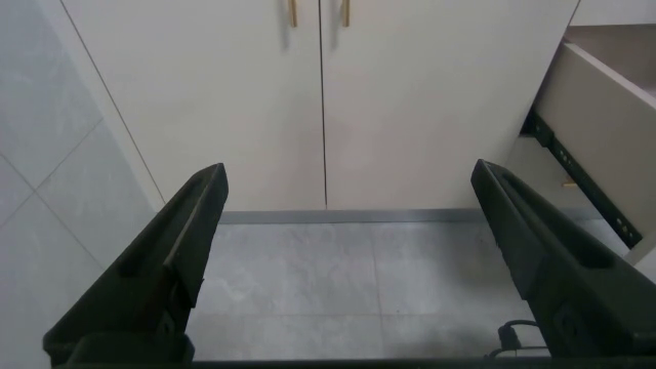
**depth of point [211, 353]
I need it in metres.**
~0.708 m.

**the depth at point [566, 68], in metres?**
~0.566 m.

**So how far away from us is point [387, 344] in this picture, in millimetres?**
~714 mm.

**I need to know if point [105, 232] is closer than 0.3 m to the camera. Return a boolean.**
False

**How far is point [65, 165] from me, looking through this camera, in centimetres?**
~54.1 cm.

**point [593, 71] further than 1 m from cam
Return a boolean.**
False

